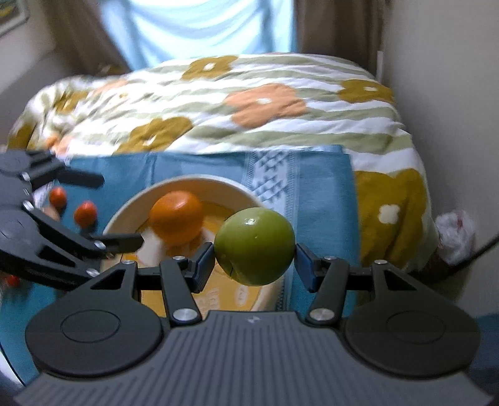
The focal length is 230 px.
> gripper aperture needed for the green apple? Roughly is fine.
~5 centimetres
> Which of the green apple and the orange is the camera farther from?
the orange
